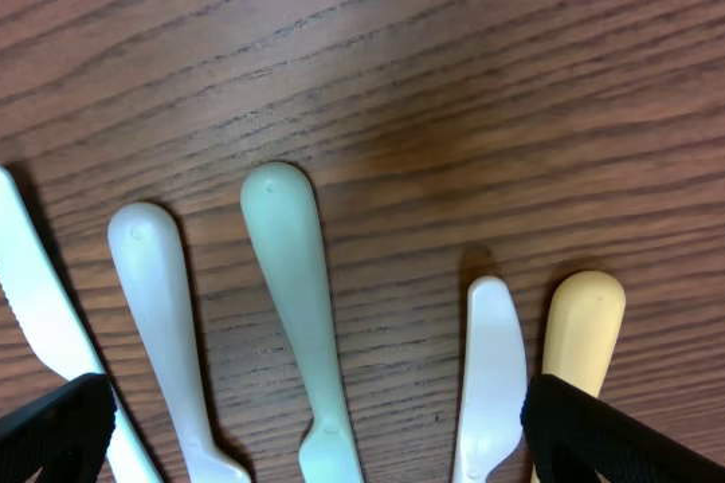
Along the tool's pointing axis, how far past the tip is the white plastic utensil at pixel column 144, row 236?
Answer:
Roughly 49 mm ahead of the tips.
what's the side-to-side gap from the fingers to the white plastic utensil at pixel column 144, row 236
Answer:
Should be 51 mm to the left.
